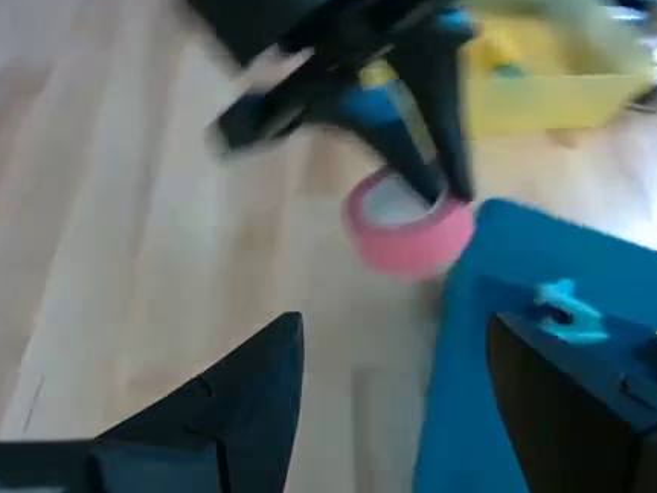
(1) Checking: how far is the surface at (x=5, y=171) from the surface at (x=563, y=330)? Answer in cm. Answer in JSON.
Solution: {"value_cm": 37.4}
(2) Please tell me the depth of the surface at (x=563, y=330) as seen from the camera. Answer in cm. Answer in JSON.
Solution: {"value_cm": 31.0}
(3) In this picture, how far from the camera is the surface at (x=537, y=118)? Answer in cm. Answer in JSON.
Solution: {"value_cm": 42.1}
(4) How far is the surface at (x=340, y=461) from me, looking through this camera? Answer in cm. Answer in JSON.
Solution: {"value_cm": 26.8}
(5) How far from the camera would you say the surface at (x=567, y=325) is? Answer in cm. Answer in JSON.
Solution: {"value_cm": 31.5}
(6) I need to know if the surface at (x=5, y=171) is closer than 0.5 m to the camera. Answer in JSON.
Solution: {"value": true}
